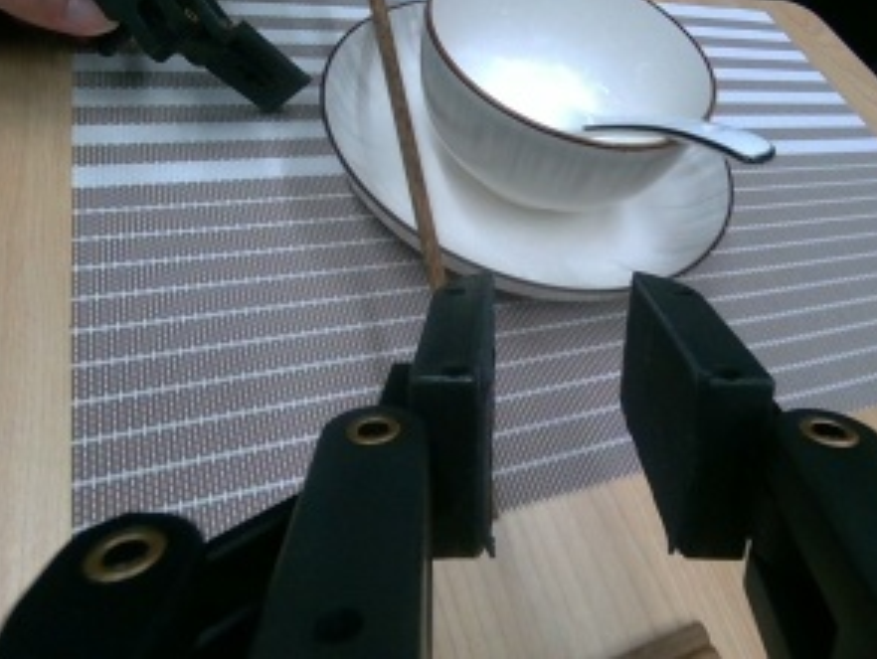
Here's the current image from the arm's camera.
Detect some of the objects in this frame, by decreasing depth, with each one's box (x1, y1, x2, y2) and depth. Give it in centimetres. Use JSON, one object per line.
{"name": "white plate", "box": [322, 3, 734, 301], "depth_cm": 28.8}
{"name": "metal spoon", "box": [582, 116, 776, 164], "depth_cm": 20.0}

